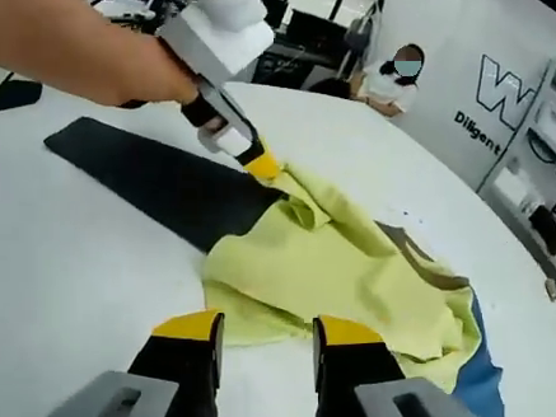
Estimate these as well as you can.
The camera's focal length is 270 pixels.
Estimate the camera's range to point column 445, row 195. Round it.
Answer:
58 centimeters.
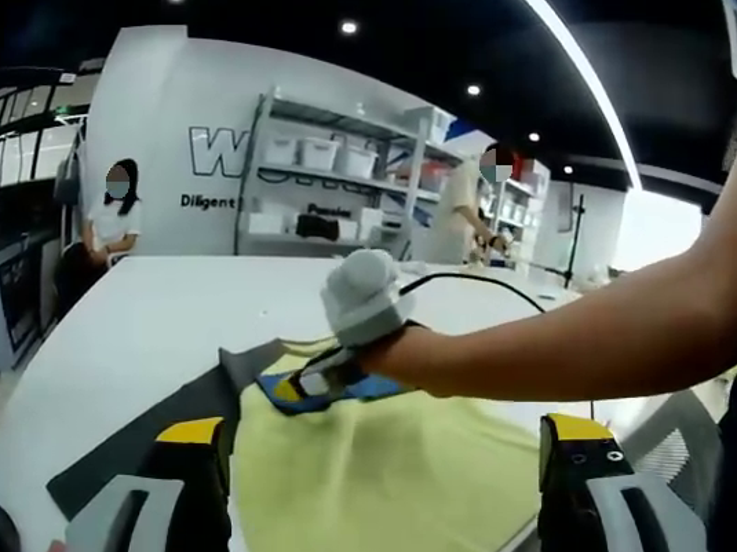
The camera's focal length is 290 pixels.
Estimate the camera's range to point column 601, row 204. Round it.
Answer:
414 centimeters.
